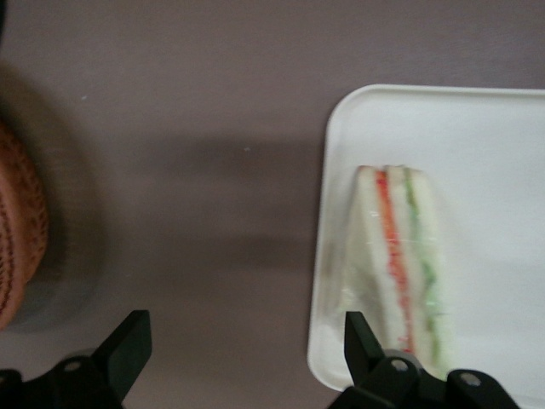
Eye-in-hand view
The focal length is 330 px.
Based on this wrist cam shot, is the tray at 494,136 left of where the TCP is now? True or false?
False
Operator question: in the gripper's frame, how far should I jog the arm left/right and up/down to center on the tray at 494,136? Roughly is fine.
17 centimeters to the right and 9 centimeters up
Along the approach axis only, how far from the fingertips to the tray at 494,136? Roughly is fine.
Roughly 9 centimeters
